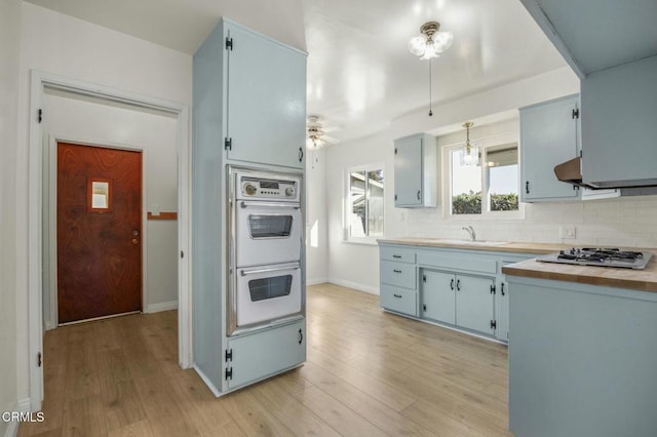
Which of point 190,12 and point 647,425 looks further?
point 190,12

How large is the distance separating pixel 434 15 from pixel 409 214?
273cm

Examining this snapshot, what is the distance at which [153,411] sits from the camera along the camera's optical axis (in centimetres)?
191

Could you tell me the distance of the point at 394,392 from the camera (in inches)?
83.7

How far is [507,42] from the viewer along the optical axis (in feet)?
8.07

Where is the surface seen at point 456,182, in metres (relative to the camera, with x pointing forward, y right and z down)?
(4.04, 1.69, -0.48)

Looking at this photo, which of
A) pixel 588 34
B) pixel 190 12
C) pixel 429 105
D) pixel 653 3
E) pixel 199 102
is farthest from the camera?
pixel 429 105

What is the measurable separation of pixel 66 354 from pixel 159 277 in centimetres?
141

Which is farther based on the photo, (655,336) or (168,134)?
(168,134)

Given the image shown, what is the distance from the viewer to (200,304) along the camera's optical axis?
238 centimetres

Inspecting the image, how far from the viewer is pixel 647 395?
48.6 inches

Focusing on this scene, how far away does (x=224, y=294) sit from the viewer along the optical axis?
2057 millimetres

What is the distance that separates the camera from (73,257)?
141 inches

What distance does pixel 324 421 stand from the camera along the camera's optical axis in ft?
5.98

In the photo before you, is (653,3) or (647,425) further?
(647,425)

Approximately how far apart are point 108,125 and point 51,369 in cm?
274

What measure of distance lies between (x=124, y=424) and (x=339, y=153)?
4.82 meters

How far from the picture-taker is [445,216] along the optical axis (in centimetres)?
409

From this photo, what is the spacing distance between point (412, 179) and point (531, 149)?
53.8 inches

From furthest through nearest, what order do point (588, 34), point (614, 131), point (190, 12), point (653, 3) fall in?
point (190, 12) → point (614, 131) → point (588, 34) → point (653, 3)

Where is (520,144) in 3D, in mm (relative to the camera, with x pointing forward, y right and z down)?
(3066, 1931, -747)

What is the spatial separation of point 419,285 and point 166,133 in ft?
12.6

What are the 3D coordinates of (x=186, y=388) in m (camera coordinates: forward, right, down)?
(2.19, -1.02, 1.22)
